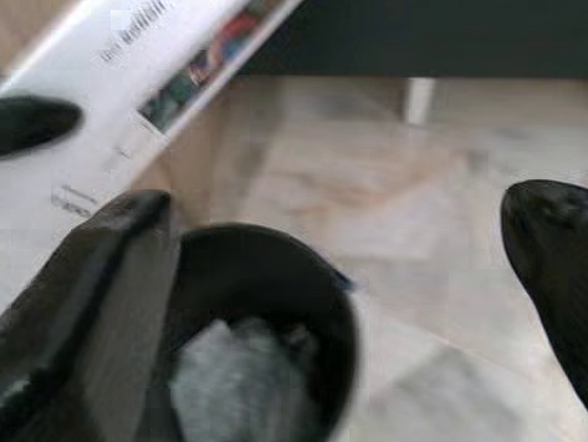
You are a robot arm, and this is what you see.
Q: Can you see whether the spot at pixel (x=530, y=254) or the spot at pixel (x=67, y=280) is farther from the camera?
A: spot at pixel (x=530, y=254)
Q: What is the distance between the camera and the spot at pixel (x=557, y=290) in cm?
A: 8.5
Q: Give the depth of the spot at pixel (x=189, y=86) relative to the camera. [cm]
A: 30.2
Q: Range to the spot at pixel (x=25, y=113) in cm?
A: 22.5
